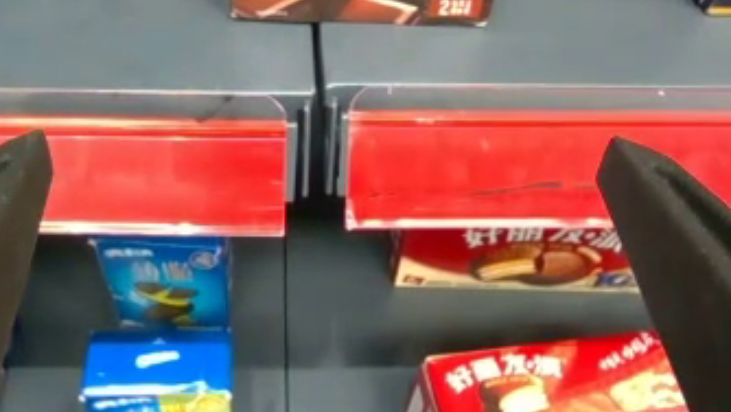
> The point at x=493, y=29 — depth, in cm?
25.5
> The point at x=397, y=211 — depth, in cm?
24.3
> The point at x=265, y=53 — depth, in cm?
24.2
> The point at x=423, y=58 — depth, in cm?
24.4
> The point at x=471, y=182 — depth, in cm?
24.2
